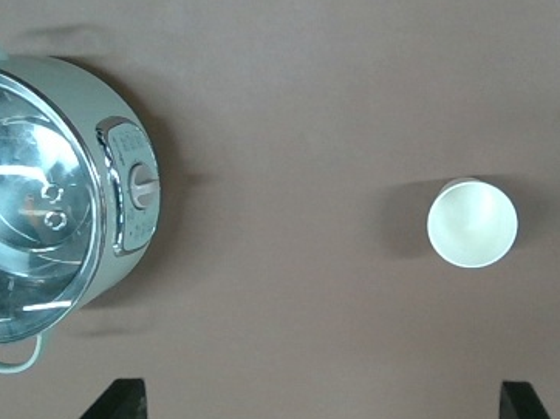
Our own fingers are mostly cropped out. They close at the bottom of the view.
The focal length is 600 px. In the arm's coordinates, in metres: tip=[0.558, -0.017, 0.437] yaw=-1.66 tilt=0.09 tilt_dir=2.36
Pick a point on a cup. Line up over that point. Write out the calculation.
Cup: at (471, 215)
Spot straight below the gripper: (375, 181)
Offset right in the image ≈ 0.088 m
Offset up in the image ≈ -0.024 m
Image right, in the arm's axes = (cos(yaw), sin(yaw)) = (cos(-1.66), sin(-1.66)) = (-0.089, -0.996)
Image up, in the arm's axes = (-sin(yaw), cos(yaw)) = (0.996, -0.089)
Move = offset right × image right + offset up × image up = 0.088 × (-0.089, -0.996) + (-0.024) × (0.996, -0.089) = (-0.032, -0.086) m
Target = tip + move = (0.558, -0.017) + (-0.032, -0.086) = (0.526, -0.103) m
Distance to move = √((-0.032)² + (-0.086)²) = 0.092 m
Lined up before moving (within 0.02 m)? 0.092 ≥ 0.02, so no
